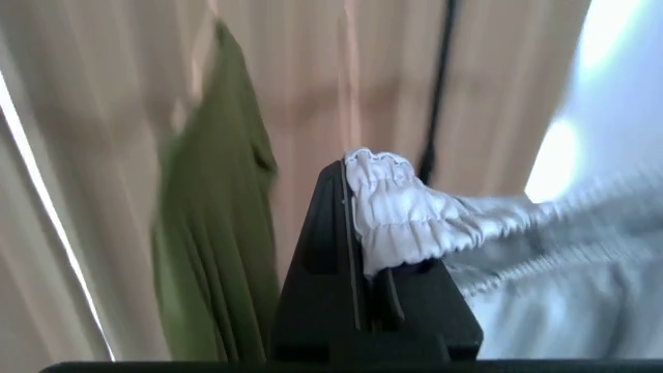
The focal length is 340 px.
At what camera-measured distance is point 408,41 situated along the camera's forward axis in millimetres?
709

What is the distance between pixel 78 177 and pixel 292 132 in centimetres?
37.8

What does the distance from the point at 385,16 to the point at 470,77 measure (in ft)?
0.948

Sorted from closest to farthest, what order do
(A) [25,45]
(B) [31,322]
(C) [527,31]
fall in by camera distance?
(A) [25,45] < (B) [31,322] < (C) [527,31]

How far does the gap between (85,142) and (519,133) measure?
3.436ft

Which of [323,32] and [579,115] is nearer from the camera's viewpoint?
[323,32]

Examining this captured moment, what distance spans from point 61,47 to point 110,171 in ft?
0.643

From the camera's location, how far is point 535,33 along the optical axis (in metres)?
0.855

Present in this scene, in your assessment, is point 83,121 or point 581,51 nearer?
point 83,121

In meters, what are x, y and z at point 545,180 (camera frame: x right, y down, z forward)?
(0.734, -0.016, 1.141)

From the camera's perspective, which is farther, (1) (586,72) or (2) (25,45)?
(1) (586,72)

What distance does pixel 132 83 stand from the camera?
0.526 metres

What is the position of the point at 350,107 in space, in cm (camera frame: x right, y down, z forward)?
(4.5, -16.7, 72.1)

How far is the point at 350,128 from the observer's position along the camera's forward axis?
74.4cm

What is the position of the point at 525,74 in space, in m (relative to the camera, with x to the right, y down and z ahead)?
(0.524, -0.298, 0.896)

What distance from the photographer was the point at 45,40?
0.461 meters

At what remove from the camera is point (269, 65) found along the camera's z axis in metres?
0.613

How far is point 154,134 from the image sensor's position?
0.575 meters

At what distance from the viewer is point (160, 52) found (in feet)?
1.722

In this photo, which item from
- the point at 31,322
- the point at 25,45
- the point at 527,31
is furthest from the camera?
the point at 527,31

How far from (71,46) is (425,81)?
2.153 feet

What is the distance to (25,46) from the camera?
455 mm

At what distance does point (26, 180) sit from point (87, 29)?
0.830 ft
